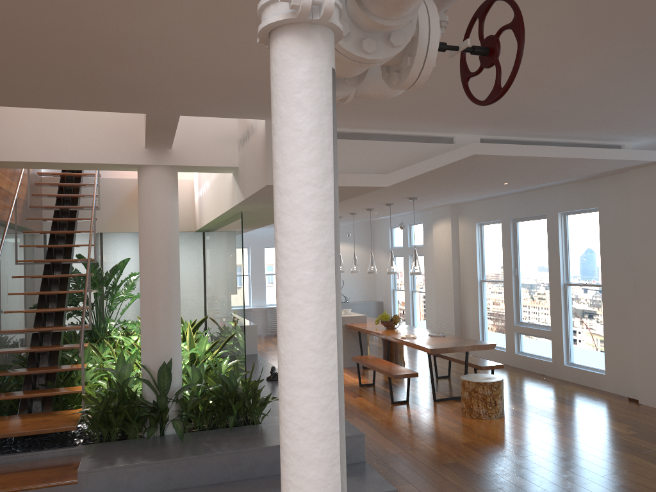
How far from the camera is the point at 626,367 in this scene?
6.88m

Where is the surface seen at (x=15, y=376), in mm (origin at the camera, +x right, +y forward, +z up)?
(-3041, 5531, -1269)

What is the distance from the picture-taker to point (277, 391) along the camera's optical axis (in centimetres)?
608

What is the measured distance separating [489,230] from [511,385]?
2.98 meters

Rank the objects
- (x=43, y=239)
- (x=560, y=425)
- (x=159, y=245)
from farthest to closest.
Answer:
(x=43, y=239) > (x=560, y=425) > (x=159, y=245)

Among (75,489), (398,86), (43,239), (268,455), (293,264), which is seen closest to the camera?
(293,264)

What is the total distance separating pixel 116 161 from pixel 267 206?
4.51 feet

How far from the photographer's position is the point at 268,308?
1379cm

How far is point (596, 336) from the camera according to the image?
742cm

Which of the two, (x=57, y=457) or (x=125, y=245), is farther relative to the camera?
(x=125, y=245)

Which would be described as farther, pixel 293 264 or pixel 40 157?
pixel 40 157

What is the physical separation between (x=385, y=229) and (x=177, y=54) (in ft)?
36.6

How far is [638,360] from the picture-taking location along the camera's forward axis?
6.56 m

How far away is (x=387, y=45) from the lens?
116cm

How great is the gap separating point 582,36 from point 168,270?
11.4 ft

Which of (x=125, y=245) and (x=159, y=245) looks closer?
(x=159, y=245)

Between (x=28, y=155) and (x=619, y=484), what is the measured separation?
203 inches

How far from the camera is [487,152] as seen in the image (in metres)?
4.36

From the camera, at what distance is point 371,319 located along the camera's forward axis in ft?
32.3

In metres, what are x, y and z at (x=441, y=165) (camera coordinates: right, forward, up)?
(0.85, 4.23, 0.60)

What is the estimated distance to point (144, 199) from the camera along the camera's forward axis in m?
4.69

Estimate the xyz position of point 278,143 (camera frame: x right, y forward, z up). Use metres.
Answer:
(-0.08, 0.89, 0.16)

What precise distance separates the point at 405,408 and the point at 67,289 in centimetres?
400
